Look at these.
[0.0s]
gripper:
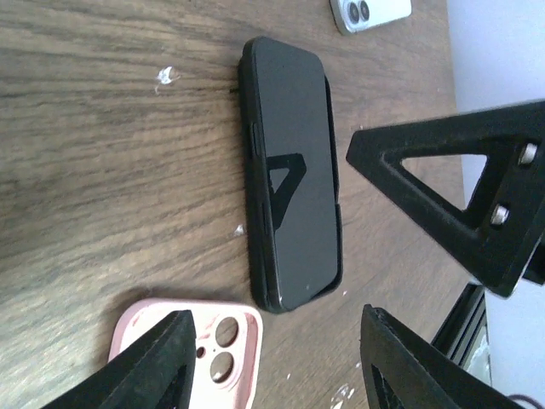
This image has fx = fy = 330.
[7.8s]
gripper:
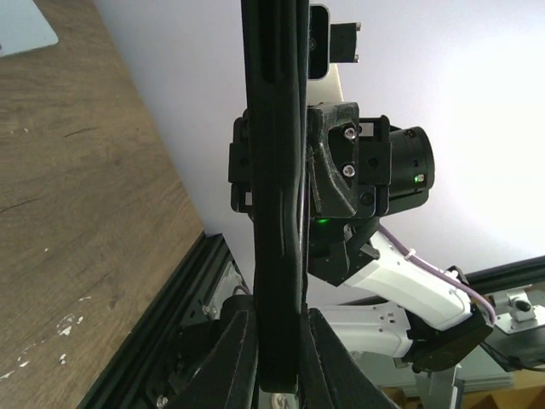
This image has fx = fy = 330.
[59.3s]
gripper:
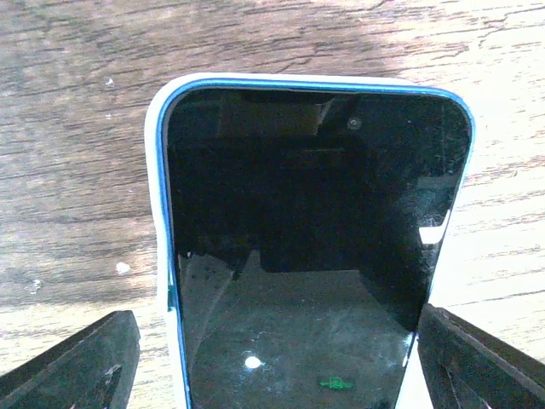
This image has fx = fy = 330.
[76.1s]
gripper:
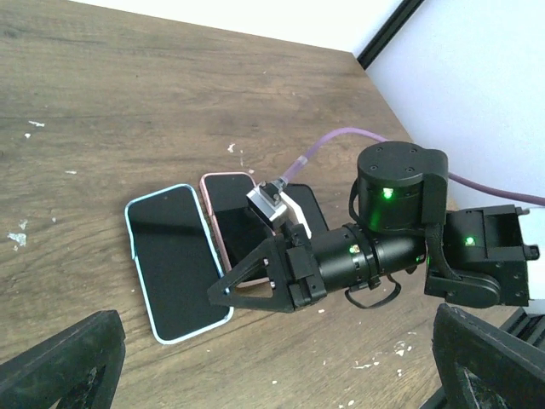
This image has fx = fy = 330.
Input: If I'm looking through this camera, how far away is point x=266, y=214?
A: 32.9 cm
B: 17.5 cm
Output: A
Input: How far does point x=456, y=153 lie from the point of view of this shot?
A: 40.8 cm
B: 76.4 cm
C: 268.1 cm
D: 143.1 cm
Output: B
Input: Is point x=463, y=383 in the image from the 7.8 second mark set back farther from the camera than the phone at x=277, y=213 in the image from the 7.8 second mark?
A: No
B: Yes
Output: B
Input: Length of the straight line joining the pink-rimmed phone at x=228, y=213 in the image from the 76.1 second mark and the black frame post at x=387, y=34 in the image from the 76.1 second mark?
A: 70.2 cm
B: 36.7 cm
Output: A
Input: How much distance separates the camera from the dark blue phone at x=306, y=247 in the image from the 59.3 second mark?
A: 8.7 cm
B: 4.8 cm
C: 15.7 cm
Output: A
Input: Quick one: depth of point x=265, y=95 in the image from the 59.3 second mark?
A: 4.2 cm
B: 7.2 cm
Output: B
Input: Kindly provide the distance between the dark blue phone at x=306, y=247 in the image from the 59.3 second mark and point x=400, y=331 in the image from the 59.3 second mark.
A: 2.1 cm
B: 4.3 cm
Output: B
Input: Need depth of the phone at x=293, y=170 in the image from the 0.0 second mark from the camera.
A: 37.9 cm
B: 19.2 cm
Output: B
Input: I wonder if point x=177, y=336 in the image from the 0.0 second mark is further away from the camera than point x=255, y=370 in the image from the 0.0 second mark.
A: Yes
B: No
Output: B
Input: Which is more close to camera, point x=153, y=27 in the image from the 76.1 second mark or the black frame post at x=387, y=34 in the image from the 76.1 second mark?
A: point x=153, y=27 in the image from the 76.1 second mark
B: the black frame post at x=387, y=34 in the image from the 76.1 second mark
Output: A
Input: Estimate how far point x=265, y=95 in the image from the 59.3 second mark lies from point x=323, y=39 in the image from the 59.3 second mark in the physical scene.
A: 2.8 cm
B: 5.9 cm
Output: A
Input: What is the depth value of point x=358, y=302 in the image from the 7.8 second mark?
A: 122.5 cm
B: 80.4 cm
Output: B
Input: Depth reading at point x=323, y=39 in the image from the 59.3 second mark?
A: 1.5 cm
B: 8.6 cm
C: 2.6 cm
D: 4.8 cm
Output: B
